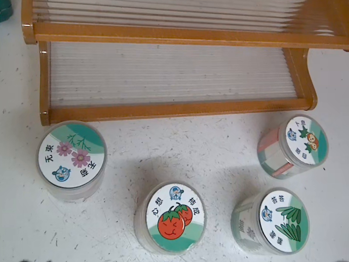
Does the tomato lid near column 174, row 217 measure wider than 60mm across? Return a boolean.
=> True
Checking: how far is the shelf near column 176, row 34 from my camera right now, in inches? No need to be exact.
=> 15in.
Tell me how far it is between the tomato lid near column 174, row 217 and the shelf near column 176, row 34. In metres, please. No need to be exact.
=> 0.22m.
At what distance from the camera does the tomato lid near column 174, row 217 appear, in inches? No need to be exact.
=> 14in.
